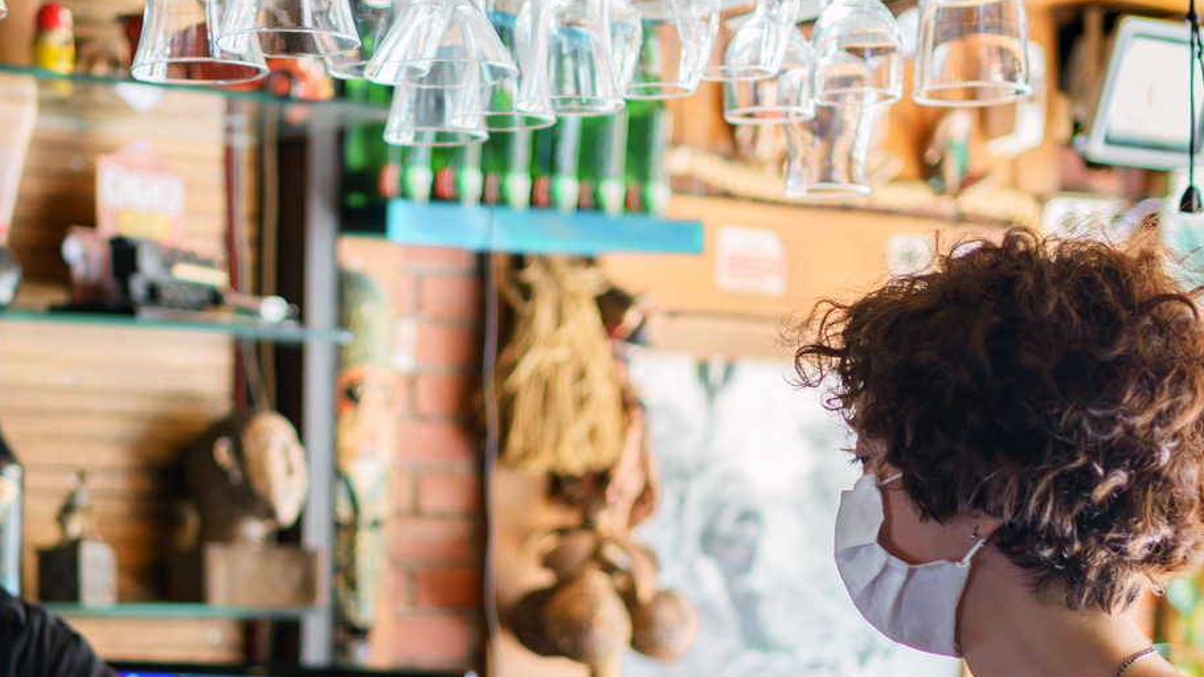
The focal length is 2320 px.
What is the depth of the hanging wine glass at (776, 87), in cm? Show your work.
Edges: (796, 25), (796, 122)
Real span ≈ 8.1 cm
Span in pixels = 122 − 25 = 97 px
Depth = focal length × real span / span in pixels = 2320 × 8.1 / 97 = 193.7 cm
